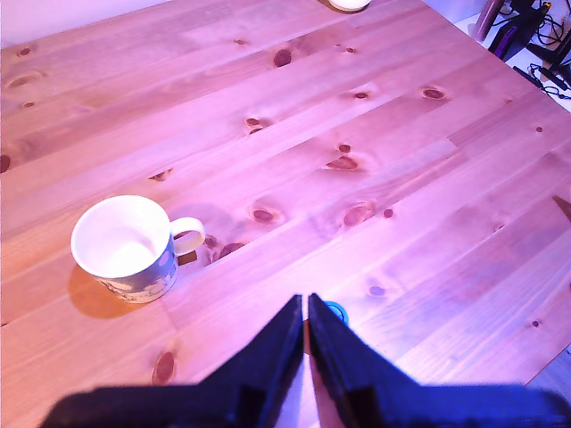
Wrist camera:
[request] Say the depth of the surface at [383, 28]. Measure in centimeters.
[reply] 66.8 centimeters.
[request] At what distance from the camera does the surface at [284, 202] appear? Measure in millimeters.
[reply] Depth: 480 millimeters.
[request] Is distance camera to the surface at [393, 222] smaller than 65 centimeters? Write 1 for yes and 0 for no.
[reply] 1
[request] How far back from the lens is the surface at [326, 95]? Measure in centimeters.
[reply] The depth is 57.8 centimeters.
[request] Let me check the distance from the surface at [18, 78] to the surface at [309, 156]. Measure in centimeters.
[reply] Estimated: 41.6 centimeters.
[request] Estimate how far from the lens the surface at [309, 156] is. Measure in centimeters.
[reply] That's 51.8 centimeters.
